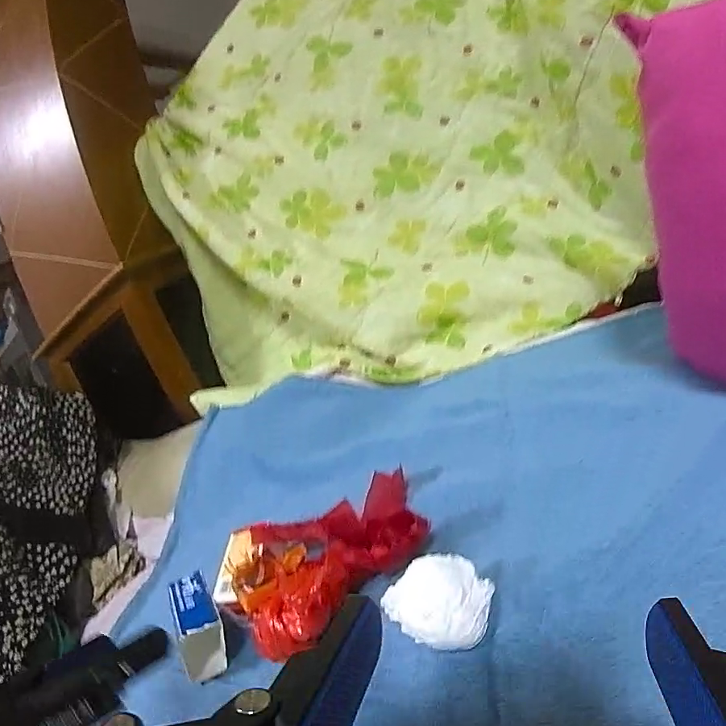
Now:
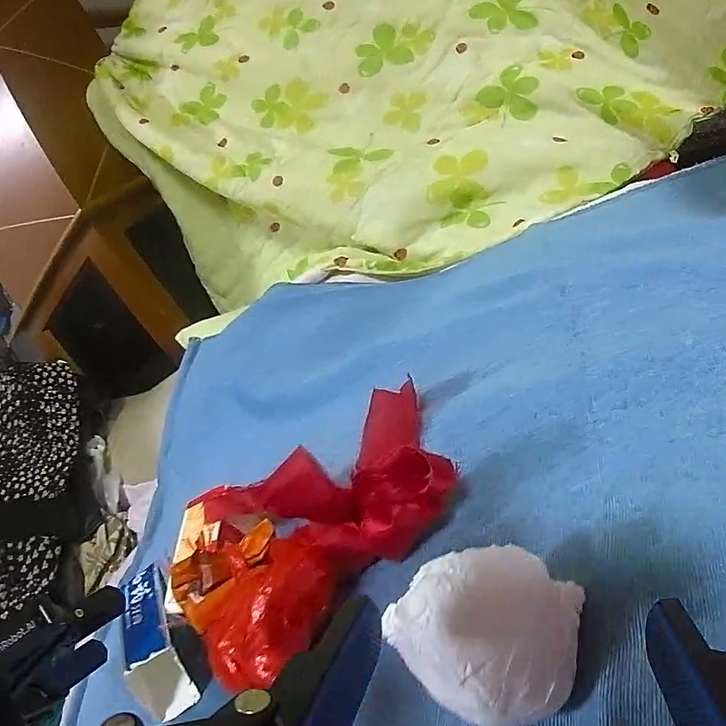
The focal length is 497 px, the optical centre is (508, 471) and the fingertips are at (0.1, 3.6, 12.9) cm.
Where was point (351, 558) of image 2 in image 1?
[359, 572]
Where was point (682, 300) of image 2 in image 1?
[583, 429]
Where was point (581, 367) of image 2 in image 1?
[511, 470]
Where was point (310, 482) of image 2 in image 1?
[348, 518]
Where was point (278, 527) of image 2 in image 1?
[309, 551]
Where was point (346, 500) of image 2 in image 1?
[363, 534]
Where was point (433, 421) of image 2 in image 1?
[414, 496]
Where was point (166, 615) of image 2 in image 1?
[216, 602]
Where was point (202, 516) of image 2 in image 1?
[249, 539]
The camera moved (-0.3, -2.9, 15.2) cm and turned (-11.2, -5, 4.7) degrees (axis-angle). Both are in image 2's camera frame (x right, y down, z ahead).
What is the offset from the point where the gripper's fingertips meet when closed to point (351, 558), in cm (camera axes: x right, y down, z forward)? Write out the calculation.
In image 1: (359, 572)
Lens distortion: small
With the camera's turn undone = (359, 572) rotated by (11.2, 5, -4.7) degrees = (412, 482)
Disparity in y = 482 - 558 = -76 px
Pixels from centre = 482 - 471 = 11 px
Depth = (focal length * move down - pixels from centre * move ahead) / disparity = (497 * (-2.9) - 11 * 15.2) / (-76) = (-1441.3 - 167.2) / (-76) = -1608.5 / (-76) = 21.2 cm
Right of the camera: about -7.0 cm
Down from the camera: about 3.9 cm
From the fingertips = (right, down, depth) - fingertips = (-7.0, 3.9, 21.2) - (0.1, 3.6, 12.9) = (-7.1, 0.3, 8.3) cm
Would the fingertips close on that exact spot? no
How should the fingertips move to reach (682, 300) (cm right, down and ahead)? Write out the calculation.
In image 1: (583, 429)
Lens distortion: too large to triangulate
Depth by eye: about 26.3 cm
Right of the camera: about 10.0 cm
Down from the camera: about -9.9 cm
From the fingertips = (right, down, depth) - fingertips = (10.0, -9.9, 26.3) - (0.1, 3.6, 12.9) = (9.9, -13.5, 13.4) cm
Would the fingertips close on that exact spot? no
